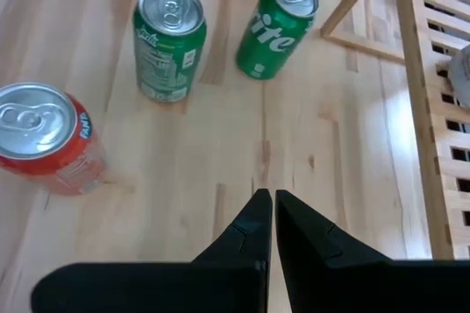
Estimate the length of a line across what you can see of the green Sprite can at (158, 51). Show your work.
Physical size ≈ 6.1 cm
Endpoints: (135, 51), (201, 51)
Size in pixels = 201 − 135 = 66 px
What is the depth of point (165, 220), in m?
0.306
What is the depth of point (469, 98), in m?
0.244
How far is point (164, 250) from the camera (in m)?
0.298
